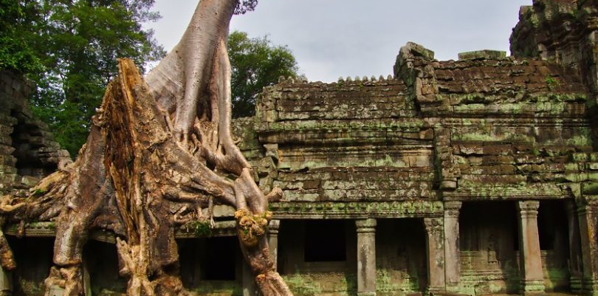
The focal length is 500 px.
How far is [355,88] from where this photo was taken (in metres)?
12.0

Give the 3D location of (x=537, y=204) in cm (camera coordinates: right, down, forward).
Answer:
(463, 110, 943)

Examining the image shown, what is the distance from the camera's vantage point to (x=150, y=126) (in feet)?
29.8

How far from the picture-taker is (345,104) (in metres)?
11.5

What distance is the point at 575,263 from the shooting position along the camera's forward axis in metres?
9.51

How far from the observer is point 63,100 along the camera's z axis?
62.4 feet

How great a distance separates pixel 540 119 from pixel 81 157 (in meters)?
9.65

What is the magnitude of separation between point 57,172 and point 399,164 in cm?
725

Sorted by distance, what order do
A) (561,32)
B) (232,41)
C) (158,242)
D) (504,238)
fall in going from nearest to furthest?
(158,242), (504,238), (561,32), (232,41)

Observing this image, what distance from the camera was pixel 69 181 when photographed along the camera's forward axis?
33.1 feet

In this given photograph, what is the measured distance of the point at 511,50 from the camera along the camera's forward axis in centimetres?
1480

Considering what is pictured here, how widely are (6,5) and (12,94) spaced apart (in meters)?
2.35

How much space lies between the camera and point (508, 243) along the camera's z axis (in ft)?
33.5

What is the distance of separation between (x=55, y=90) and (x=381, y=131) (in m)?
13.7

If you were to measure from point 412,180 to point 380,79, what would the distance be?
3590mm

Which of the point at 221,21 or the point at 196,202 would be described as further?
the point at 221,21

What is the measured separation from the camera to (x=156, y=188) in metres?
8.74

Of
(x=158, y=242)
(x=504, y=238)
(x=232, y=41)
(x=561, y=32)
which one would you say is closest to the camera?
(x=158, y=242)

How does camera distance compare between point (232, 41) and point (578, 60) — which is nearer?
point (578, 60)

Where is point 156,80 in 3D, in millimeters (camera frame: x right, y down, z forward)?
(-2821, -1350, 10089)

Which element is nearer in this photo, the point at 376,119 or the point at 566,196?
the point at 566,196

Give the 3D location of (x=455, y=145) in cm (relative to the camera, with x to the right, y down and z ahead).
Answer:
(328, -5, 1024)

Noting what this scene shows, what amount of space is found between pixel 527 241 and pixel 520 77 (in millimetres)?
4140
